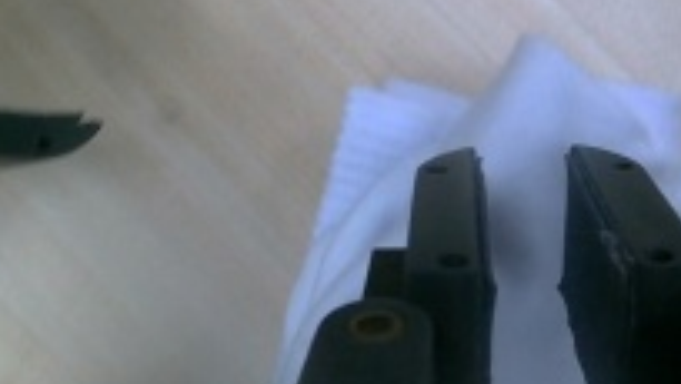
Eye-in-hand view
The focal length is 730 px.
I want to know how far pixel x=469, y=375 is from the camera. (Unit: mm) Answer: 72 millimeters
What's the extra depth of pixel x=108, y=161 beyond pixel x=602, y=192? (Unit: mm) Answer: 106 millimeters
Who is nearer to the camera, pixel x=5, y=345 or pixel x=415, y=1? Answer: pixel x=415, y=1
